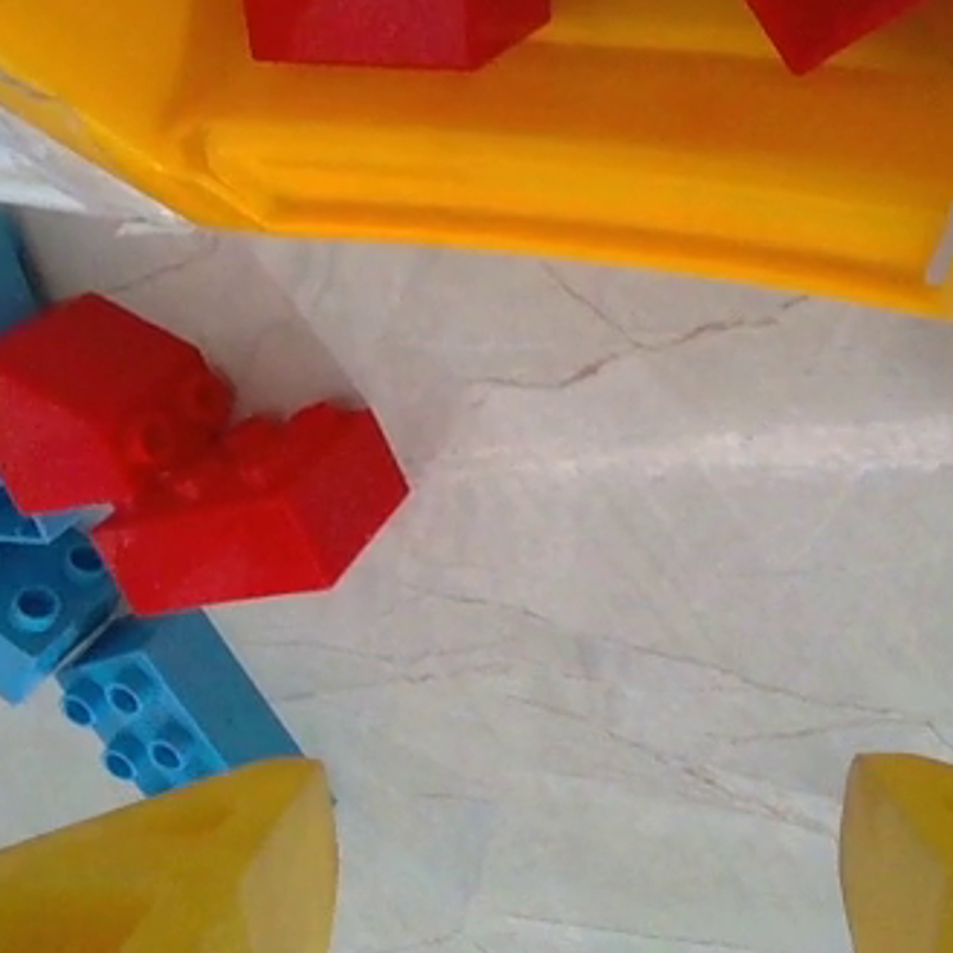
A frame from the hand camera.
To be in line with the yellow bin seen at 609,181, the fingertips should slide 0.3 centimeters to the right.
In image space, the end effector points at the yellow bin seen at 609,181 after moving up.
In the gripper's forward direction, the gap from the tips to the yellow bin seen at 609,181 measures 6.0 centimeters.
